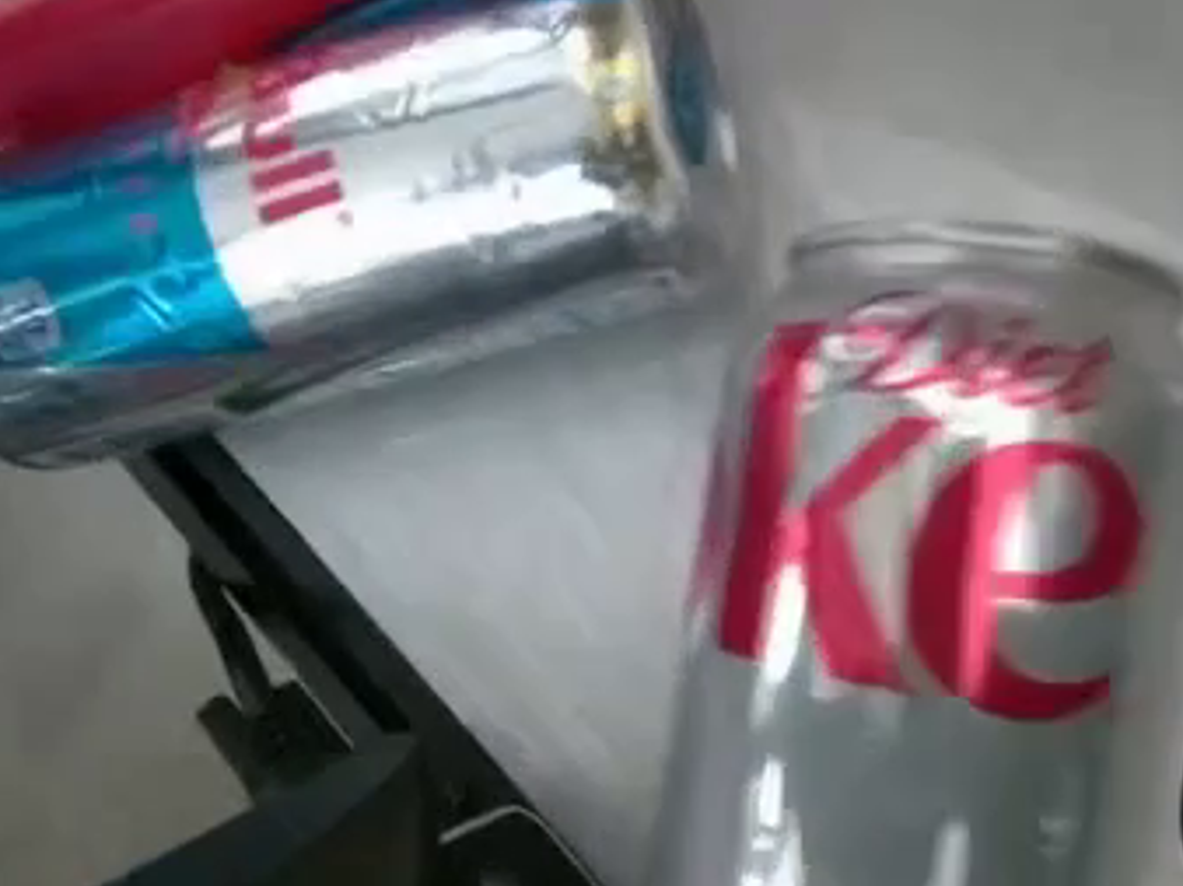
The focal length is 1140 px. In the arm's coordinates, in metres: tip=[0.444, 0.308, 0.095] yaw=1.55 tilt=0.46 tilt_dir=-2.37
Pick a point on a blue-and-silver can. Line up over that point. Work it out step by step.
Blue-and-silver can: pixel (299, 197)
Spot straight below the gripper: (871, 747)
Offset right in the picture ≈ -0.086 m
Offset up in the picture ≈ 0.072 m
Picture right, in the arm's axes = (cos(yaw), sin(yaw)) = (cos(1.55), sin(1.55)) = (0.021, 1.000)
Picture up, in the arm's axes = (-sin(yaw), cos(yaw)) = (-1.000, 0.021)
Move = offset right × picture right + offset up × picture up = -0.086 × (0.021, 1.000) + 0.072 × (-1.000, 0.021) = (-0.074, -0.084) m
New position = tip + move = (0.444, 0.308) + (-0.074, -0.084) = (0.370, 0.224) m
Length of the move = √((-0.074)² + (-0.084)²) = 0.112 m
Lined up to begin with (within 0.02 m)? 0.112 ≥ 0.02, so no
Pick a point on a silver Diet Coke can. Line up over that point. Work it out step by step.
Silver Diet Coke can: pixel (946, 702)
Spot straight below the gripper: (871, 747)
Offset right in the picture ≈ 0.008 m
Offset up in the picture ≈ 0.005 m
Picture right, in the arm's axes = (cos(yaw), sin(yaw)) = (cos(1.55), sin(1.55)) = (0.021, 1.000)
Picture up, in the arm's axes = (-sin(yaw), cos(yaw)) = (-1.000, 0.021)
Move = offset right × picture right + offset up × picture up = 0.008 × (0.021, 1.000) + 0.005 × (-1.000, 0.021) = (-0.005, 0.008) m
New position = tip + move = (0.444, 0.308) + (-0.005, 0.008) = (0.439, 0.316) m
Length of the move = √((-0.005)² + 0.008²) = 0.009 m
Lined up to begin with (within 0.02 m)? 0.009 < 0.02, so yes
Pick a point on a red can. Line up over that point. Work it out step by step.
Red can: pixel (89, 40)
Spot straight below the gripper: (871, 747)
Offset right in the picture ≈ -0.123 m
Offset up in the picture ≈ 0.099 m
Picture right, in the arm's axes = (cos(yaw), sin(yaw)) = (cos(1.55), sin(1.55)) = (0.021, 1.000)
Picture up, in the arm's axes = (-sin(yaw), cos(yaw)) = (-1.000, 0.021)
Move = offset right × picture right + offset up × picture up = -0.123 × (0.021, 1.000) + 0.099 × (-1.000, 0.021) = (-0.102, -0.121) m
New position = tip + move = (0.444, 0.308) + (-0.102, -0.121) = (0.342, 0.187) m
Length of the move = √((-0.102)² + (-0.121)²) = 0.158 m
Lined up to begin with (within 0.02 m)? 0.158 ≥ 0.02, so no
